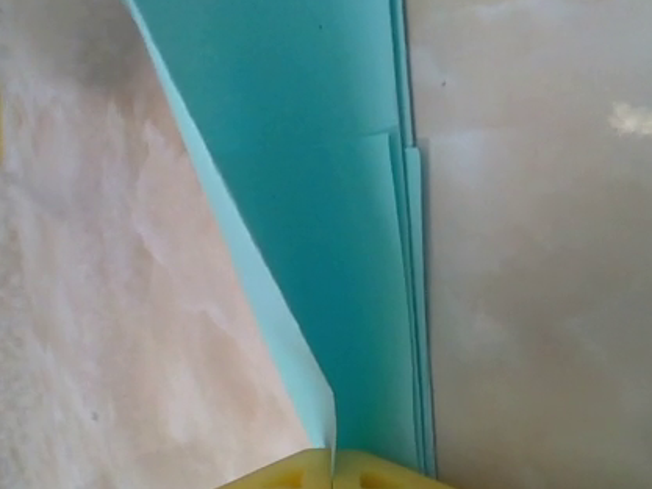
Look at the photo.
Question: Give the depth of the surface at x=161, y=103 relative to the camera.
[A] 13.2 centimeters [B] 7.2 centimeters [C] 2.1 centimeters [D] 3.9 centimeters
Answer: [A]

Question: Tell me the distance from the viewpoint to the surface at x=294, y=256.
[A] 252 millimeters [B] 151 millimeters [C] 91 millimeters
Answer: [C]

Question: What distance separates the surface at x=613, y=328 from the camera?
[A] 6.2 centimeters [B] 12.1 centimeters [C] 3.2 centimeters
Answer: [A]

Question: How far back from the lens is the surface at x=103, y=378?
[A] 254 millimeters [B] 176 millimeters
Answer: [B]

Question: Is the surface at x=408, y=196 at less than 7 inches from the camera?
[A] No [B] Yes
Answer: [B]

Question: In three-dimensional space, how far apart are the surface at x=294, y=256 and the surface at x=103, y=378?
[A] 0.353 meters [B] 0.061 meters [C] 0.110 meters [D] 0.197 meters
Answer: [C]

